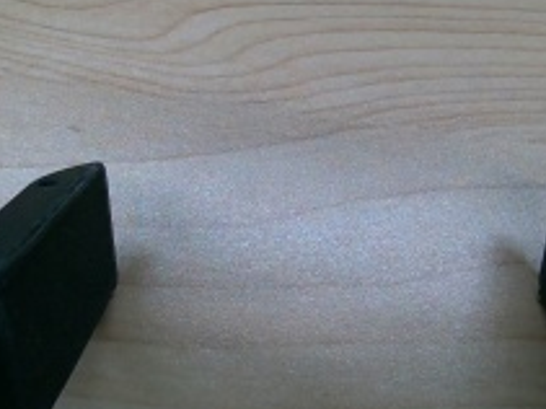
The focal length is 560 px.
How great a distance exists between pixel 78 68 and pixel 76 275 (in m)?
0.06

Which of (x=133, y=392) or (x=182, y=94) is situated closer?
(x=133, y=392)

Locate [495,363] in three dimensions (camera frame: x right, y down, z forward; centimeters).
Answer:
(3.9, 2.7, 9.8)

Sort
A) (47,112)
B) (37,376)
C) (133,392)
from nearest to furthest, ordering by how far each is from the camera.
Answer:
(37,376) < (133,392) < (47,112)

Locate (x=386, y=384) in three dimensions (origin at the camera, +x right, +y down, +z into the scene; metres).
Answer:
(0.019, 0.030, 0.097)

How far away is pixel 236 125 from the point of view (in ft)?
0.39

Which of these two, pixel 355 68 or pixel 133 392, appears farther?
pixel 355 68

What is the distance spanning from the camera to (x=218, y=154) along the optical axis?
11.5cm

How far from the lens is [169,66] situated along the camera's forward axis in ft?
0.41

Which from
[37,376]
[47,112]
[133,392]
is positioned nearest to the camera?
[37,376]

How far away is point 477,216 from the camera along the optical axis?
0.11m

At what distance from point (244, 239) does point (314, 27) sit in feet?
0.18

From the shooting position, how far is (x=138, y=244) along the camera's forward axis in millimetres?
107

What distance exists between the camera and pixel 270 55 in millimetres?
125

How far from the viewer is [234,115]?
0.389ft

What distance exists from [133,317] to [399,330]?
0.05m

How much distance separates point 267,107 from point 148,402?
62 mm

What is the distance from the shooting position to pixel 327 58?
125 millimetres

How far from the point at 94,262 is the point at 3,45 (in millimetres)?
72

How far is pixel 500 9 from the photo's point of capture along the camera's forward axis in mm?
131

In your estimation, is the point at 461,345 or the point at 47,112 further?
the point at 47,112

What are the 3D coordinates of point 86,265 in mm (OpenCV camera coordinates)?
(-26, 9, 80)

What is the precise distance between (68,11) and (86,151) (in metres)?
0.04
